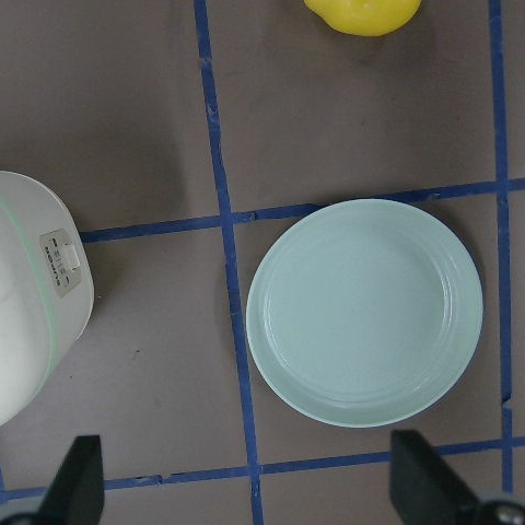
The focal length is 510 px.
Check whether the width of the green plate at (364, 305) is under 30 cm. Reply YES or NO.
YES
